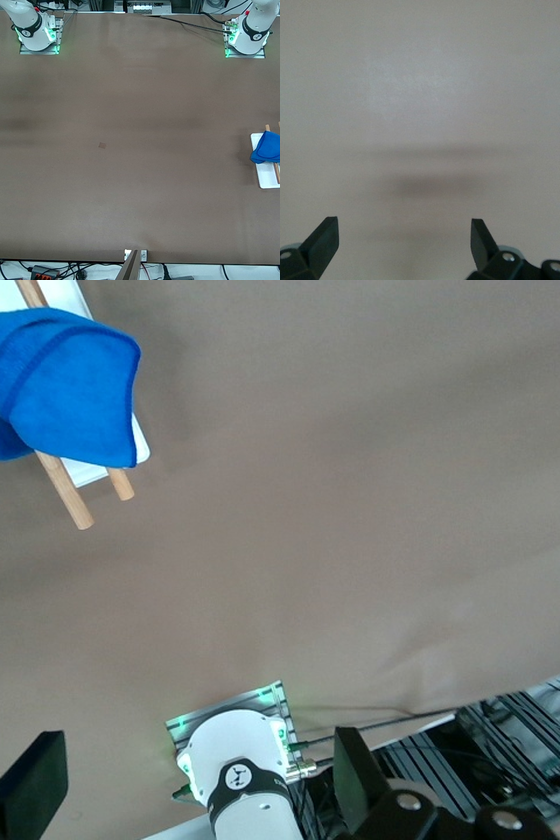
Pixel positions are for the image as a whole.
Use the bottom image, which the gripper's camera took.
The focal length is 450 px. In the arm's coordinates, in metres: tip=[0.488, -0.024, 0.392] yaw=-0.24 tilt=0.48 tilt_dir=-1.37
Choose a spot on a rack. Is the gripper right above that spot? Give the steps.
Rack: at (64, 488)
Going straight down, the gripper lands at: (142, 451)
Error right in the picture ≈ -0.071 m
Error up in the picture ≈ 0.008 m (measured in the arm's xy plane; from this camera angle, the point appears below the landing spot)
Picture right, in the arm's axes = (cos(yaw), sin(yaw)) = (cos(-0.24), sin(-0.24)) = (0.971, -0.238)
Picture up, in the arm's axes = (-sin(yaw), cos(yaw)) = (0.238, 0.971)
Move = error right × picture right + error up × picture up = -0.071 × (0.971, -0.238) + 0.008 × (0.238, 0.971) = (-0.067, 0.025) m
Target = tip + move = (0.488, -0.024) + (-0.067, 0.025) = (0.421, 0.001) m
Distance to move = √((-0.067)² + 0.025²) = 0.072 m
Lined up (within 0.02 m)? 0.072 ≥ 0.02, so no
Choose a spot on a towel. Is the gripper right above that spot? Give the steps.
Towel: at (17, 378)
Going straight down, the gripper lands at: (142, 451)
Error right in the picture ≈ -0.084 m
Error up in the picture ≈ 0.097 m
Picture right, in the arm's axes = (cos(yaw), sin(yaw)) = (cos(-0.24), sin(-0.24)) = (0.971, -0.238)
Picture up, in the arm's axes = (-sin(yaw), cos(yaw)) = (0.238, 0.971)
Move = error right × picture right + error up × picture up = -0.084 × (0.971, -0.238) + 0.097 × (0.238, 0.971) = (-0.058, 0.114) m
Target = tip + move = (0.488, -0.024) + (-0.058, 0.114) = (0.430, 0.090) m
Distance to move = √((-0.058)² + 0.114²) = 0.128 m
Lined up (within 0.02 m)? 0.128 ≥ 0.02, so no
